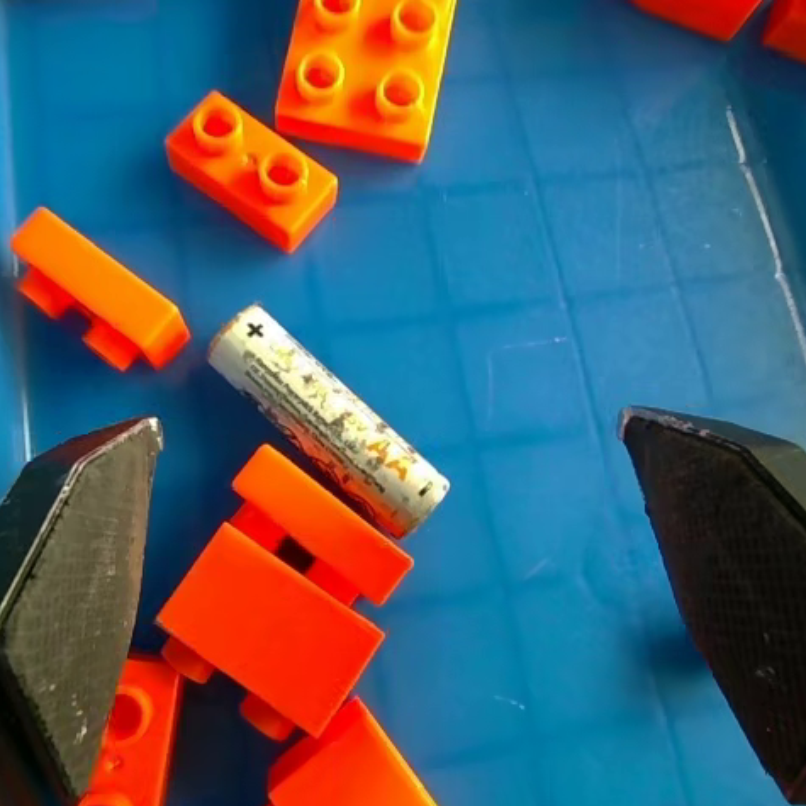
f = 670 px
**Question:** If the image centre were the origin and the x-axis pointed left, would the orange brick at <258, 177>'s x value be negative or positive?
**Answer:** positive

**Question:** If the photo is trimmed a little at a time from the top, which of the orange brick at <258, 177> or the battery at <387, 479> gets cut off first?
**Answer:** the orange brick

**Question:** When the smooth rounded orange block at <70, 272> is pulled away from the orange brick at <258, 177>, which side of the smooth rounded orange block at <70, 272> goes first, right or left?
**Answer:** left

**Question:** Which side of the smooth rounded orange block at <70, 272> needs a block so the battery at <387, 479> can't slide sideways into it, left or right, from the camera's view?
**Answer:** right

